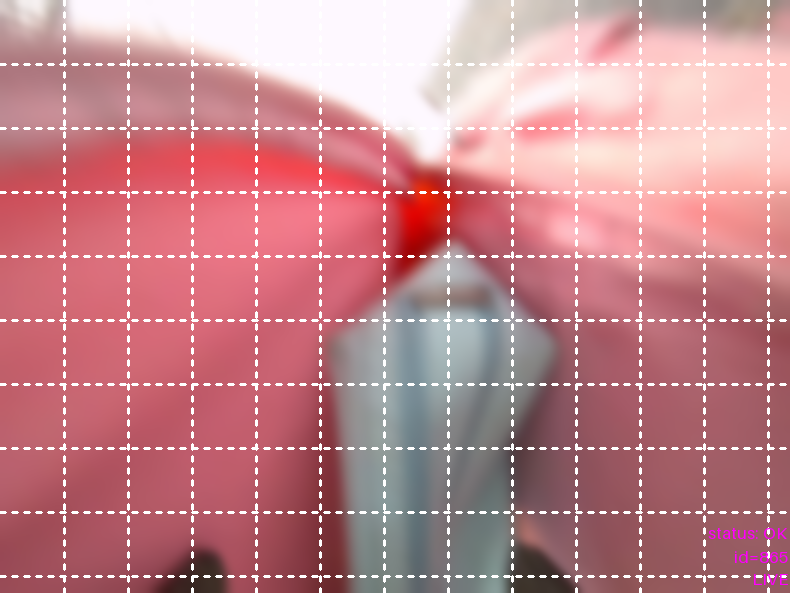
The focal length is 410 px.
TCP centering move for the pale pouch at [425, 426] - 17 mm to the right; 19 mm up
